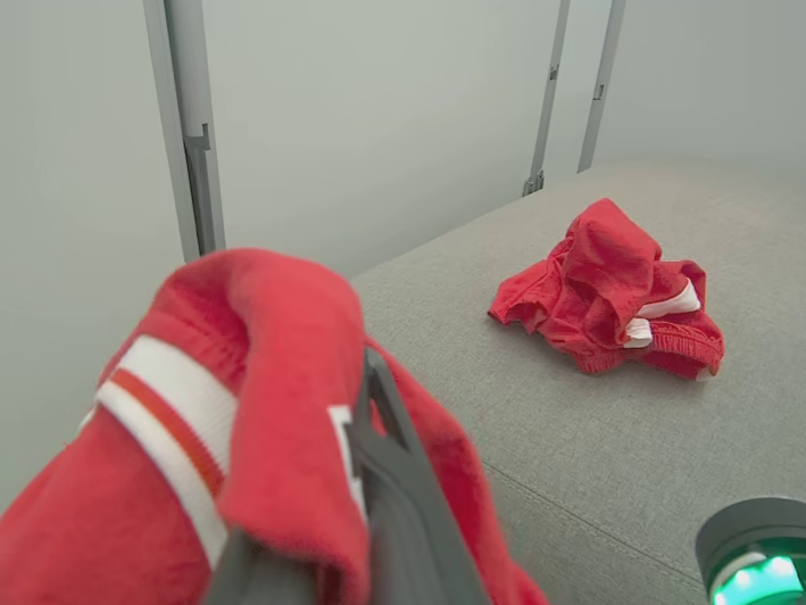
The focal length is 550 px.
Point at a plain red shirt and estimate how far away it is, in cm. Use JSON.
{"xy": [606, 293], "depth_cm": 44.8}
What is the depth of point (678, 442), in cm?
41.3
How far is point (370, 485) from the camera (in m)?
0.074
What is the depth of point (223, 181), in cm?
77.9
